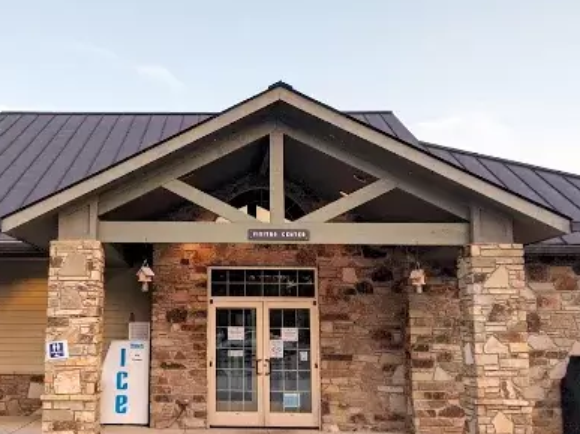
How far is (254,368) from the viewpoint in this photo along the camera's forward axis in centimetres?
953

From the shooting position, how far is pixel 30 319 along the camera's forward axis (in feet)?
33.5

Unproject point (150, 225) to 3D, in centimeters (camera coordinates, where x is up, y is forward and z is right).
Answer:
(-9, 702, -159)

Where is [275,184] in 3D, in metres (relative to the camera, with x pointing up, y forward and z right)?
(0.36, 6.99, -0.17)

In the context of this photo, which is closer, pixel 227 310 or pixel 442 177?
pixel 442 177

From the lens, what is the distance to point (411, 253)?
9358mm

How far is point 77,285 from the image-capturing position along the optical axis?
6929 millimetres

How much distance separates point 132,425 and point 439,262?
17.1ft

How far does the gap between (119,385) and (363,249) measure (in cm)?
433

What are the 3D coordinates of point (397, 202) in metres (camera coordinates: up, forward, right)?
(0.18, 8.19, 1.39)

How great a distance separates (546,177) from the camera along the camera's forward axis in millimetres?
11229

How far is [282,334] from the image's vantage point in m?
9.63

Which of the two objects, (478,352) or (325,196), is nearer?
(478,352)

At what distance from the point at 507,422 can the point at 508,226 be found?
219cm

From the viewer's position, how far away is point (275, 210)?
701 cm

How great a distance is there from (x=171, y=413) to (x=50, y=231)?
351 cm

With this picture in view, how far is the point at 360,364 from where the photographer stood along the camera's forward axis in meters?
9.45

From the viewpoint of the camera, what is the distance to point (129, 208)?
8.17 m

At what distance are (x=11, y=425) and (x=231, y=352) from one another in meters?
3.45

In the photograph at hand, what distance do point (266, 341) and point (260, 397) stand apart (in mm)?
835

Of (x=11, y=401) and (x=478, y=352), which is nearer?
(x=478, y=352)
